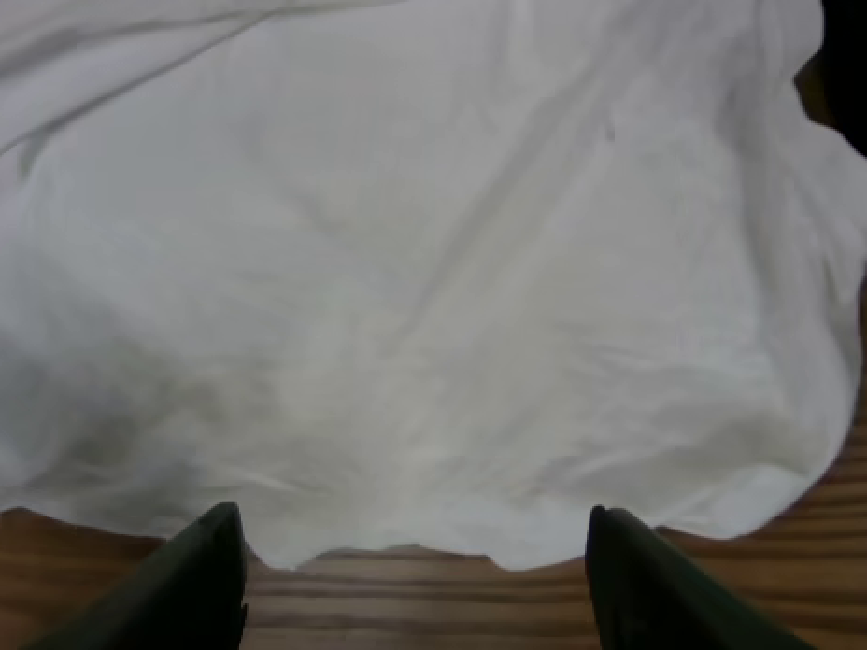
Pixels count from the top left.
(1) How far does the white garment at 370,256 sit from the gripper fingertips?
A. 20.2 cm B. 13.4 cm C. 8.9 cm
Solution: A
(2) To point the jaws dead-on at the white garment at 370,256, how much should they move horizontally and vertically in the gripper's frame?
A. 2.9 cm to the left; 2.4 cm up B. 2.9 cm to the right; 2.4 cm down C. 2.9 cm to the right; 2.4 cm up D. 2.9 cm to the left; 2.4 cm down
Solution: D
